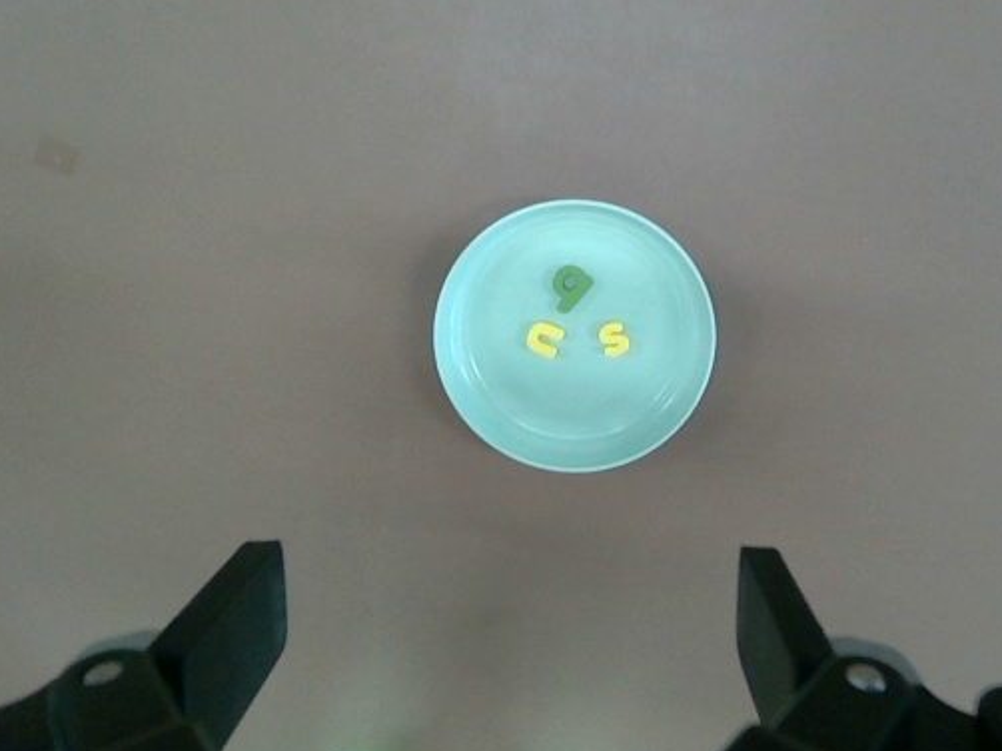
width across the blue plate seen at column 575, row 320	19.9 cm
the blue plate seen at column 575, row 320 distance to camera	56.5 cm
